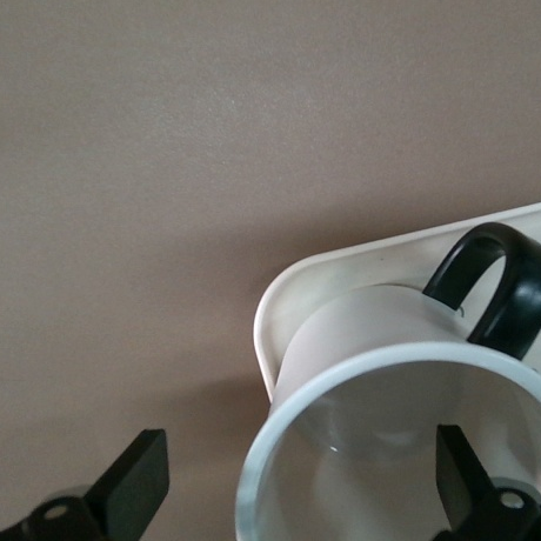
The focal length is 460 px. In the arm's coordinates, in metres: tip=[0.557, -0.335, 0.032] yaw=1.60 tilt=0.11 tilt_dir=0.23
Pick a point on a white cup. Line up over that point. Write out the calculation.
White cup: at (378, 446)
Where the gripper would land: (308, 386)
Gap right in the picture ≈ 0.031 m
Gap up in the picture ≈ -0.028 m
Picture right, in the arm's axes = (cos(yaw), sin(yaw)) = (cos(1.60), sin(1.60)) = (-0.029, 1.000)
Picture up, in the arm's axes = (-sin(yaw), cos(yaw)) = (-1.000, -0.029)
Move = gap right × picture right + gap up × picture up = 0.031 × (-0.029, 1.000) + (-0.028) × (-1.000, -0.029) = (0.027, 0.032) m
Target = tip + move = (0.557, -0.335) + (0.027, 0.032) = (0.584, -0.303) m
Length of the move = √(0.027² + 0.032²) = 0.042 m
Lined up to begin with (within 0.02 m)? 0.042 ≥ 0.02, so no
